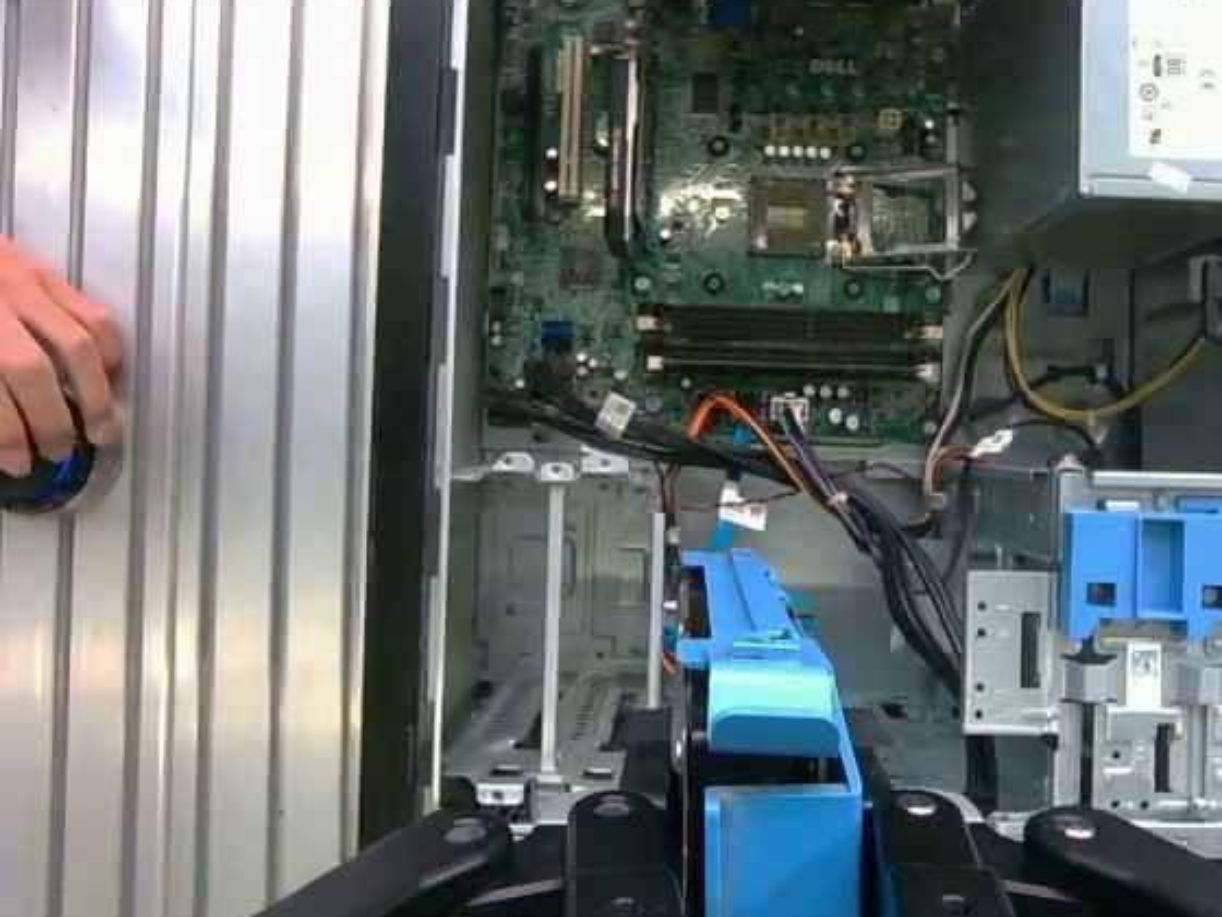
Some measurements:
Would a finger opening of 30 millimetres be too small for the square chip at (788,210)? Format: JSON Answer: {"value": true}
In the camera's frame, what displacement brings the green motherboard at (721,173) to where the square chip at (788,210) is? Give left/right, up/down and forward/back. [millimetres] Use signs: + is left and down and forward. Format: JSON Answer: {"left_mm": -36, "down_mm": 20, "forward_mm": -1}
